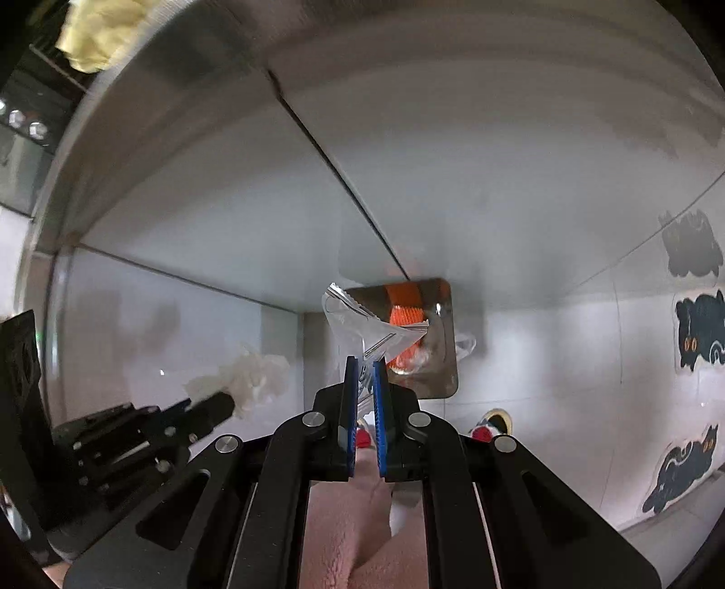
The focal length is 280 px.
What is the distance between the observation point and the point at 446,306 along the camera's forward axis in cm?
43.4

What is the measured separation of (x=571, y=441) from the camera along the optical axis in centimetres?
56.5

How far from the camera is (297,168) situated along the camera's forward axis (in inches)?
6.77

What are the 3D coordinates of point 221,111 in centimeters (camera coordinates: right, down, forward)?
(-7.5, -9.9, 11.0)

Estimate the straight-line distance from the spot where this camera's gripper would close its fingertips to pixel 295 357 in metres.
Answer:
0.718

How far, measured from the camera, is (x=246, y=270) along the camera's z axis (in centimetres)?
40.2

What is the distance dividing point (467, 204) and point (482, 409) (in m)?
0.658

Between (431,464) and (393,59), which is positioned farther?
(393,59)

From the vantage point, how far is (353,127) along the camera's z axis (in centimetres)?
13.5

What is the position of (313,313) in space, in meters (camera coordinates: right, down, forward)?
(-0.147, 0.049, 0.854)

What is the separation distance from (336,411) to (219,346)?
0.517 metres

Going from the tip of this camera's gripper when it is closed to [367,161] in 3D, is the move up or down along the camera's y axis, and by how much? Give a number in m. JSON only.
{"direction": "up", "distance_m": 0.125}

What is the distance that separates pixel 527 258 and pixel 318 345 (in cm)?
65.3

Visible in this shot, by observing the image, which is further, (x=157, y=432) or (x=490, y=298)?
(x=490, y=298)

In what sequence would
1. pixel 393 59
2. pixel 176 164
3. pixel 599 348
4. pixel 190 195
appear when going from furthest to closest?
pixel 599 348
pixel 190 195
pixel 176 164
pixel 393 59

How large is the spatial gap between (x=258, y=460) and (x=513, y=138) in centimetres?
19.8

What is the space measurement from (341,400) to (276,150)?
0.148 metres

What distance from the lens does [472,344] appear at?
70.9 cm

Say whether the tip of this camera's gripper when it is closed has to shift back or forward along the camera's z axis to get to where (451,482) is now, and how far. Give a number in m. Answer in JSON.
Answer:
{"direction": "back", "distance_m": 0.075}

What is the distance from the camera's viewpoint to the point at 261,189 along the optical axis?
19.3 cm

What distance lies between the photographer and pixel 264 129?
0.131 metres

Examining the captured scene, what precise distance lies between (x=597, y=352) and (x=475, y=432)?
1.447 feet

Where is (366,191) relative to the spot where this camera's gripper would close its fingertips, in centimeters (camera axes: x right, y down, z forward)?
(0.3, -11.8, 7.4)

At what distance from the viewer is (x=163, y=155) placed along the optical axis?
0.132 meters

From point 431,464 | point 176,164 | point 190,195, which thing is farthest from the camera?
point 190,195

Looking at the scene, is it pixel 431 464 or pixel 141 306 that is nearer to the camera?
pixel 431 464

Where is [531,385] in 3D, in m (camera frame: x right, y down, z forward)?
(0.476, 0.245, 0.647)
